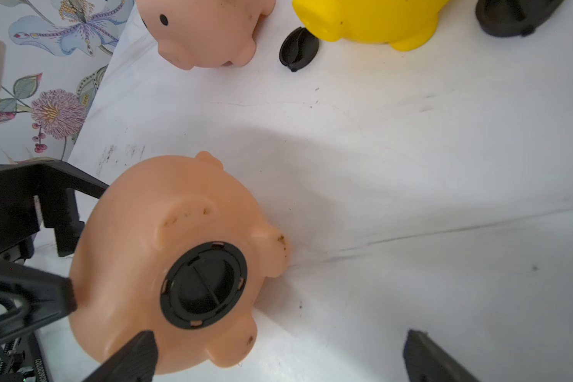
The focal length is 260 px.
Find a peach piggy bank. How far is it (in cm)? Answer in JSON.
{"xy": [180, 248], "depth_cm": 10.7}
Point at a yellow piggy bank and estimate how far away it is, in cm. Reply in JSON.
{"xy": [380, 12], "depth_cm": 12.5}
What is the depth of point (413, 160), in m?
0.15
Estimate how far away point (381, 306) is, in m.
0.14
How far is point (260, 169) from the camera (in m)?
0.21
